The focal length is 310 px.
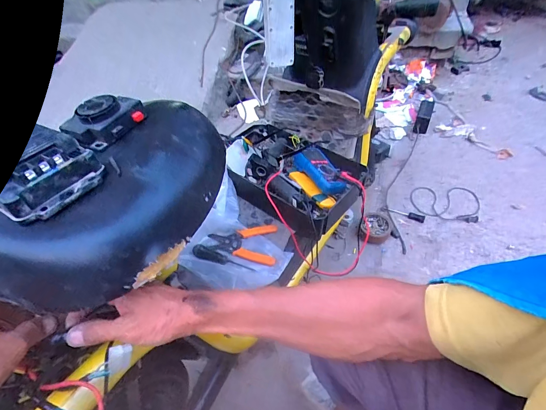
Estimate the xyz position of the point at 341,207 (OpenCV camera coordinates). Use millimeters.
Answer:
(152, 4, 690)

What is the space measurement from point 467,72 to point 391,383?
187.6 centimetres

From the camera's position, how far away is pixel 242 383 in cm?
76.9

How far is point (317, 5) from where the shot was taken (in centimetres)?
62.5

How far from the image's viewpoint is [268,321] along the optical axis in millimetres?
351

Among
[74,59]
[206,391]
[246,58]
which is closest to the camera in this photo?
[206,391]

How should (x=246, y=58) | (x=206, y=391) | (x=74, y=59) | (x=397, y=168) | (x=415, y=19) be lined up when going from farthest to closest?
(x=74, y=59) → (x=246, y=58) → (x=397, y=168) → (x=415, y=19) → (x=206, y=391)

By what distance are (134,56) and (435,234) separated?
1.694m

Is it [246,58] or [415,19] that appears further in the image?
[246,58]

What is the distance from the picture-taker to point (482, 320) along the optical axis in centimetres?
27.9

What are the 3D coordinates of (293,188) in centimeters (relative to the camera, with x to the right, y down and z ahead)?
(4.7, -3.8, 70.3)

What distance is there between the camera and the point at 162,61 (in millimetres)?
1653

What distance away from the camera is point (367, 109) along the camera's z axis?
2.552ft

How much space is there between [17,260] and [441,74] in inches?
77.34

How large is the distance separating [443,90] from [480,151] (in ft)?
1.552

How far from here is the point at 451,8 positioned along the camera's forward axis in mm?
1680

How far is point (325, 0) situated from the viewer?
1.977ft

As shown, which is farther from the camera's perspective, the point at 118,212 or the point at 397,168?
the point at 397,168

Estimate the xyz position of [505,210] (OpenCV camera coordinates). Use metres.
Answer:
(0.819, 0.018, 1.101)

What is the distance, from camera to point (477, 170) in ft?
3.991

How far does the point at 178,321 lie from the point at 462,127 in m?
1.489

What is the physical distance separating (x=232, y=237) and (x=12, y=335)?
428mm

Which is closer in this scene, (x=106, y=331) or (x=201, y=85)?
(x=106, y=331)
